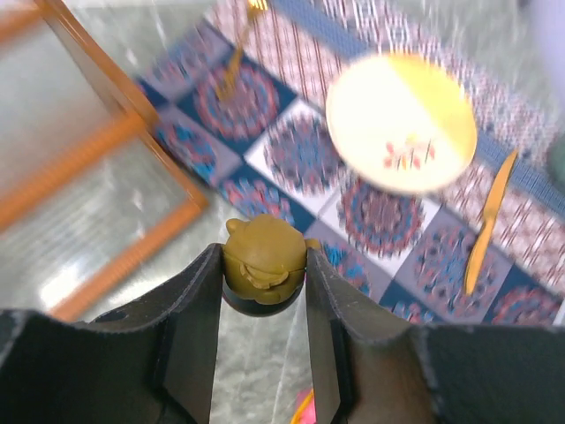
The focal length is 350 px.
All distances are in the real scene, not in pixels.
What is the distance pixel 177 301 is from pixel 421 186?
16.11 inches

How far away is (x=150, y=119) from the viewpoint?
0.256 metres

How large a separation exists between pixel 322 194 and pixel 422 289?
16.4 cm

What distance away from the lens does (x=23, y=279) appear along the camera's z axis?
14.34 inches

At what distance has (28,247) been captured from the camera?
0.372 meters

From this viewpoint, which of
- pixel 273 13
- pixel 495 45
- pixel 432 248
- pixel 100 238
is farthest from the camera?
pixel 495 45

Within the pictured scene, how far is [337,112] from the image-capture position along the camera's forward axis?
451mm

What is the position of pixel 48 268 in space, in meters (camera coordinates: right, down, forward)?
(-0.252, 0.059, 0.370)

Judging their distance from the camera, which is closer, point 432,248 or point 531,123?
point 432,248

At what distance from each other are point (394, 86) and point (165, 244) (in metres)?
0.364

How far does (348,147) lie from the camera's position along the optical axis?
0.440 meters

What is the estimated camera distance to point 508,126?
487mm

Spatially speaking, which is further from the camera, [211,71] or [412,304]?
[211,71]

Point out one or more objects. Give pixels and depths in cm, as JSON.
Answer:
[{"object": "shelf", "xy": [83, 190], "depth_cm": 39.4}, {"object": "mustard-yellow figurine", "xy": [262, 257], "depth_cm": 13.9}, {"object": "marble table", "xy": [266, 371], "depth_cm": 37.1}, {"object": "cream plate", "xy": [402, 119], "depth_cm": 46.0}, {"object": "patterned mat", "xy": [291, 168], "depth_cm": 43.2}, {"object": "orange utensil", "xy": [488, 224], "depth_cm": 44.1}]

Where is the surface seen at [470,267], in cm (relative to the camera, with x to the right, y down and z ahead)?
(23.2, 6.5, 42.2)

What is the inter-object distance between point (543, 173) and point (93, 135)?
546 millimetres

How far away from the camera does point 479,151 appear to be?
468 mm

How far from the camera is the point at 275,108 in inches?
17.74
